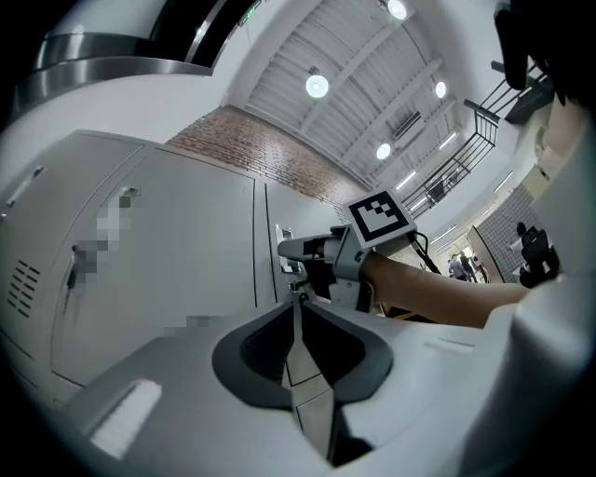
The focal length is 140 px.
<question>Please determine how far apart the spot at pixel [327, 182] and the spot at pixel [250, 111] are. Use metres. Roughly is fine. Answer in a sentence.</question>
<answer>The distance separating the spot at pixel [327, 182] and the spot at pixel [250, 111] is roughly 2.7 metres.</answer>
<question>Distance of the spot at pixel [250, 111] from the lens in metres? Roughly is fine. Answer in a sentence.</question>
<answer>From where the picture was taken, the spot at pixel [250, 111] is about 2.6 metres away.</answer>
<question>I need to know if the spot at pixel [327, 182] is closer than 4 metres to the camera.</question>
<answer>Yes</answer>
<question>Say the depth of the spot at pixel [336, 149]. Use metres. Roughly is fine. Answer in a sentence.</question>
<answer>Along the camera's viewing axis, the spot at pixel [336, 149] is 4.1 metres out.</answer>
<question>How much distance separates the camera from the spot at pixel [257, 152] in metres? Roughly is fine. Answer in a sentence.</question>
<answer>The distance from the camera to the spot at pixel [257, 152] is 1.4 metres.</answer>
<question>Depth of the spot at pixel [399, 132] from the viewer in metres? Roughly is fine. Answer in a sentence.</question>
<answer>In this image, the depth of the spot at pixel [399, 132] is roughly 3.6 metres.</answer>
